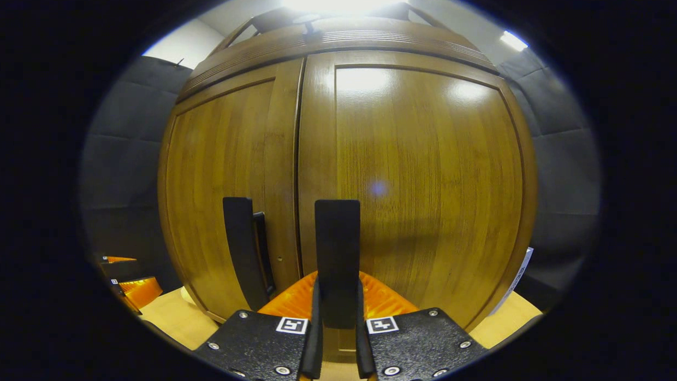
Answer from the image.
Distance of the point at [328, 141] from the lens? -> Approximately 15.8 cm.
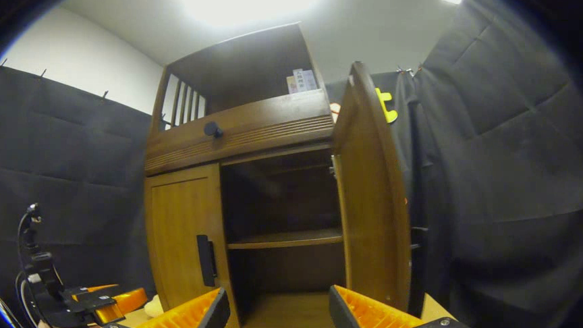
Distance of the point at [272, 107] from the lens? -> Approximately 45.0 cm.
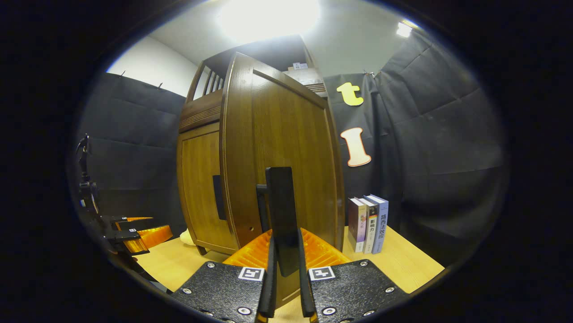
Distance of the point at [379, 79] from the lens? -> Approximately 78.2 cm.
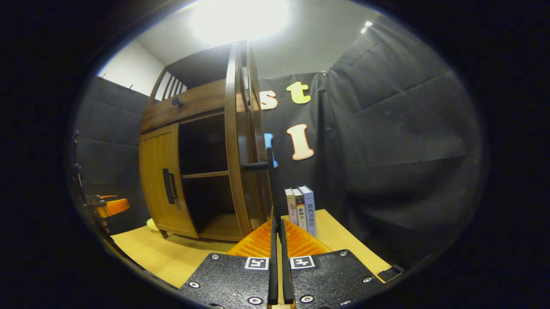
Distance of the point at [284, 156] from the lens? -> Approximately 104.3 cm.
